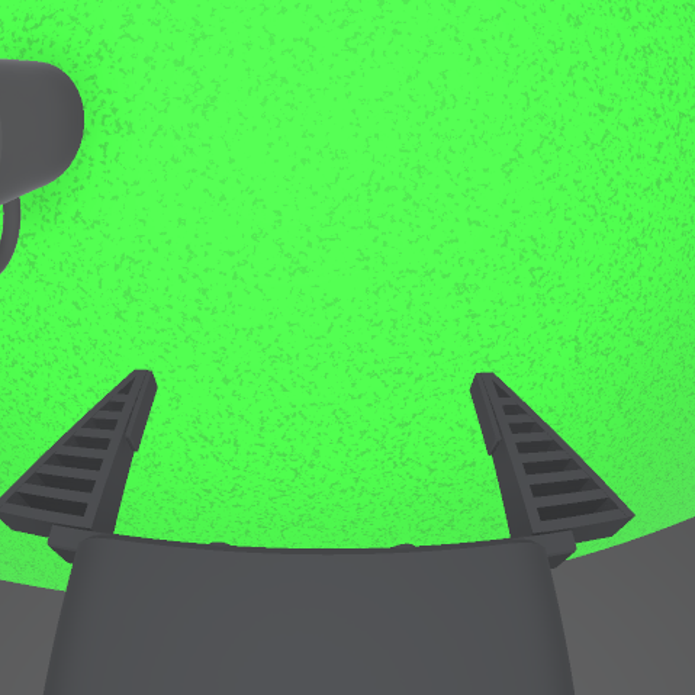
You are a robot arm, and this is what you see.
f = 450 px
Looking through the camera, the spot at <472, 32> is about 17.2 centimeters away.
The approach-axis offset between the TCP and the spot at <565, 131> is 13.9 centimeters.
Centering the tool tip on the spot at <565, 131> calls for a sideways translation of 13.8 centimeters to the right.
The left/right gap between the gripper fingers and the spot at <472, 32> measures 7.8 centimeters to the right.
